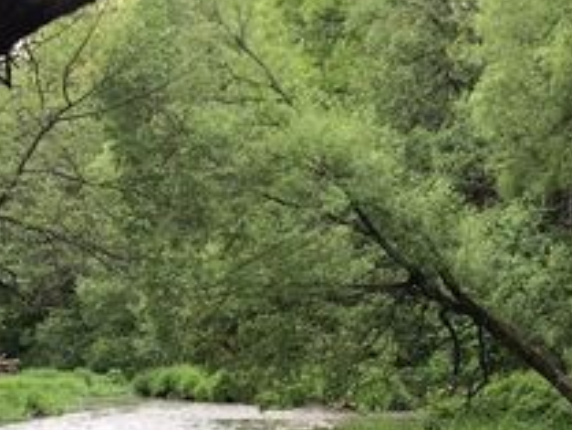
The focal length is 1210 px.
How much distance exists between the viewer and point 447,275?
2085 cm

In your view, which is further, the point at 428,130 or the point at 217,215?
the point at 428,130

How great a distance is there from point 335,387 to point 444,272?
2918mm

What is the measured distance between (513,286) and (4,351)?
1264 inches

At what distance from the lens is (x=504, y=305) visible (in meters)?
22.5

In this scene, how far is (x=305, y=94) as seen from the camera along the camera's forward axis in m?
21.6

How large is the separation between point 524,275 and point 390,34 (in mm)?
14486

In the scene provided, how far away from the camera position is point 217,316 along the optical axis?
20294mm

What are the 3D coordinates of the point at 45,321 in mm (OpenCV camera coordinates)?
(-9341, 4132, 47695)

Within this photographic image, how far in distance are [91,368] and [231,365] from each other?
25.6 m

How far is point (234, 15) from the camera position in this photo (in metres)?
23.0

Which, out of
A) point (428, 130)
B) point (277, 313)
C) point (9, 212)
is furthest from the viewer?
point (428, 130)

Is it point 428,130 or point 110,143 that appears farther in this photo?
point 428,130

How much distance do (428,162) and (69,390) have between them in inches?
540

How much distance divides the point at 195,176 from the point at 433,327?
633 centimetres

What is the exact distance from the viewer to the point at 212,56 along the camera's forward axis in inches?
777

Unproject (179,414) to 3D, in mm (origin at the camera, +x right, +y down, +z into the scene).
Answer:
(-2614, 4906, 30151)

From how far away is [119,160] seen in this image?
1792 centimetres

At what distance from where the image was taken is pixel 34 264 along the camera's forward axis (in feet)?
70.1

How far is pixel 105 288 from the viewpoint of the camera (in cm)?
2264

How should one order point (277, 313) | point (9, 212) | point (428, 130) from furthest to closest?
point (428, 130) > point (277, 313) > point (9, 212)

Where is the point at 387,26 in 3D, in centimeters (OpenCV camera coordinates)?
(304, -567, 3621)
